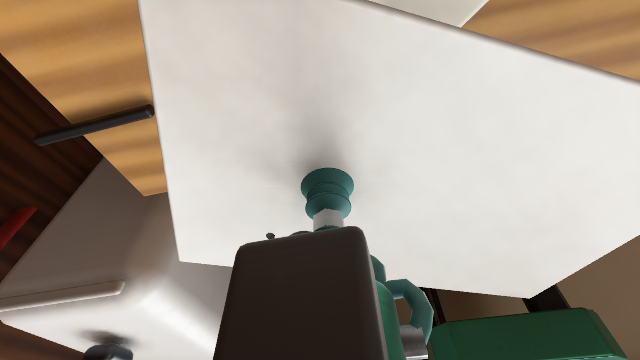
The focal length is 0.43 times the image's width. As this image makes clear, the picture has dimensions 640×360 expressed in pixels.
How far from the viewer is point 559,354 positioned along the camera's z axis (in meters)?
0.547

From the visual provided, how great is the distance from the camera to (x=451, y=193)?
0.457ft

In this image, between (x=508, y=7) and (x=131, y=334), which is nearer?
(x=508, y=7)

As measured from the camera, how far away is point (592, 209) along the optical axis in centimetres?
15.0

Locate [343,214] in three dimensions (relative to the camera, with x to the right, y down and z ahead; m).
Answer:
(0.010, 0.015, 0.125)

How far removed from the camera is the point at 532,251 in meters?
0.177

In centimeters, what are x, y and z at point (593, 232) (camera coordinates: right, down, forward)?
(15.5, 3.0, 16.4)

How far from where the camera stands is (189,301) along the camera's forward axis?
1.576 feet

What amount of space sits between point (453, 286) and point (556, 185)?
0.104m

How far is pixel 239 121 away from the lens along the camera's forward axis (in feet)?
0.359

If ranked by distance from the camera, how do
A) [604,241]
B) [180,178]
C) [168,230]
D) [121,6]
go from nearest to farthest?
[180,178]
[604,241]
[121,6]
[168,230]

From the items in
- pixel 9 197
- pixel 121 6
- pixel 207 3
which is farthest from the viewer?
pixel 9 197

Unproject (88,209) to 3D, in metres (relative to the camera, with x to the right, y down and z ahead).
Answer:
(-0.427, 0.054, 0.532)

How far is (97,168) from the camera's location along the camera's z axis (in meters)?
0.640

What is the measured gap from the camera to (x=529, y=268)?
191 millimetres

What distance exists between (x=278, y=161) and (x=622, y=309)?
1.539m

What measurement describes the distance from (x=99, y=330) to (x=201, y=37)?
568 mm

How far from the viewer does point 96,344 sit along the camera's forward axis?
20.03 inches

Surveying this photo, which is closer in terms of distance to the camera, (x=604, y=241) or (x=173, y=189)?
(x=173, y=189)

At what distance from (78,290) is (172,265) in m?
0.115

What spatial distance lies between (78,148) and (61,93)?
0.508 metres

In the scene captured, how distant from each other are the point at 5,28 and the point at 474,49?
0.379 m
